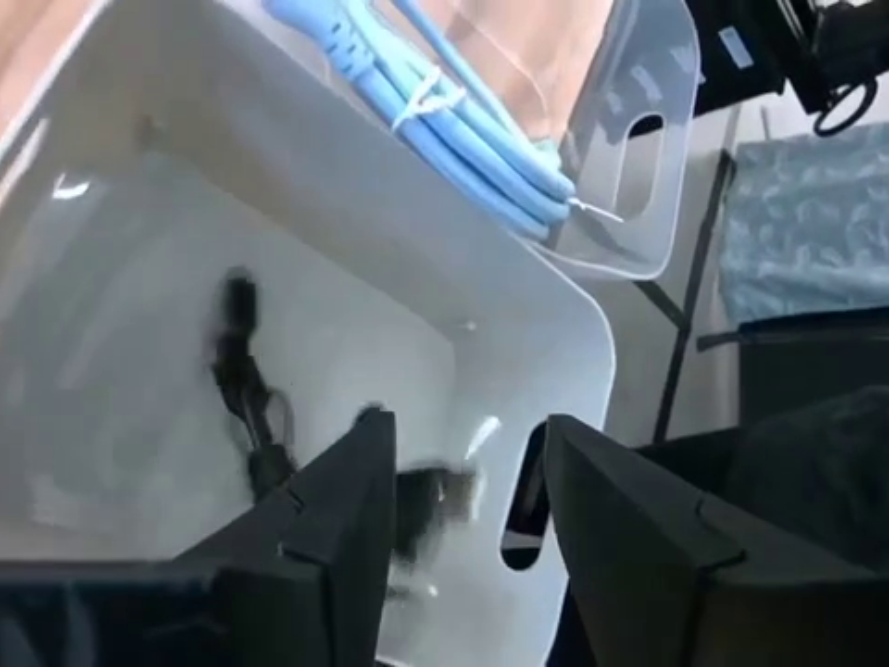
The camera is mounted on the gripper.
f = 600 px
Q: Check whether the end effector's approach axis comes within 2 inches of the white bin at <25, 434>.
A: nope
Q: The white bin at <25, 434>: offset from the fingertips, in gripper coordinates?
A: left by 5.0 inches, down by 1.3 inches, forward by 2.4 inches
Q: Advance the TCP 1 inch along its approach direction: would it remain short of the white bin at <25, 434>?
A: yep
